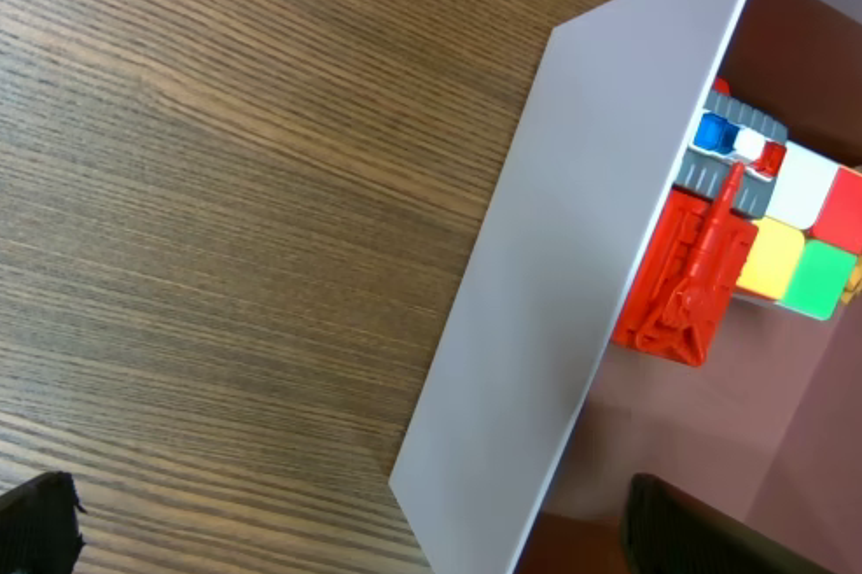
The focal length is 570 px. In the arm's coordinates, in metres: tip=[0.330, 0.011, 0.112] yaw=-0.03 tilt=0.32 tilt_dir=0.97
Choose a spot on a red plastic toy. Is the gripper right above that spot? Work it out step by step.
Red plastic toy: at (703, 238)
Where the gripper would land: (291, 328)
Offset right in the picture ≈ 0.112 m
Offset up in the picture ≈ 0.039 m
Picture right, in the arm's axes = (cos(yaw), sin(yaw)) = (cos(-0.03), sin(-0.03)) = (1.000, -0.030)
Picture up, in the arm's axes = (-sin(yaw), cos(yaw)) = (0.030, 1.000)
Move = offset right × picture right + offset up × picture up = 0.112 × (1.000, -0.030) + 0.039 × (0.030, 1.000) = (0.113, 0.036) m
Target = tip + move = (0.330, 0.011) + (0.113, 0.036) = (0.443, 0.047) m
Length of the move = √(0.113² + 0.036²) = 0.119 m
Lined up (within 0.02 m)? 0.119 ≥ 0.02, so no
